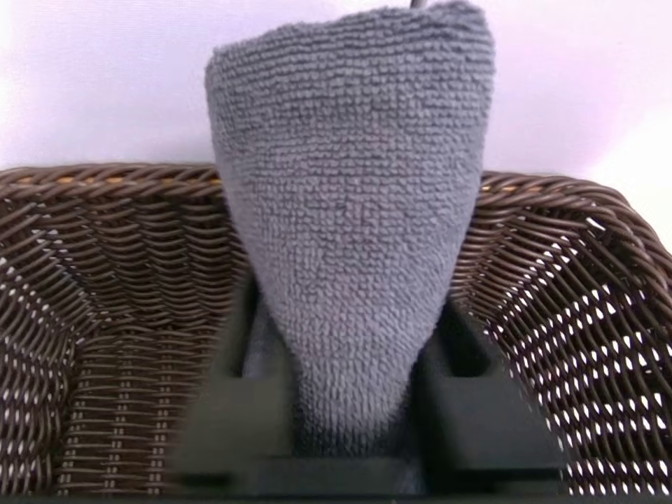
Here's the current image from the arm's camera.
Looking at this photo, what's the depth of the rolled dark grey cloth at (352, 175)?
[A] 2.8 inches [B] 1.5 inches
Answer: [A] 2.8 inches
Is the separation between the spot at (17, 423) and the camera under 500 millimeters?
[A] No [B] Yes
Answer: [B] Yes
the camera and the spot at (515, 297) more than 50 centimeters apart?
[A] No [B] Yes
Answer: [A] No
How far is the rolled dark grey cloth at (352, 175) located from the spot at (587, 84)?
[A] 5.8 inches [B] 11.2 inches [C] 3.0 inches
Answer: [A] 5.8 inches
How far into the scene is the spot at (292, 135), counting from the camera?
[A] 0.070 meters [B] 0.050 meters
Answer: [A] 0.070 meters
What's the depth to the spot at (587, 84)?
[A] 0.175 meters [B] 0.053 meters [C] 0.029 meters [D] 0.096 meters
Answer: [A] 0.175 meters
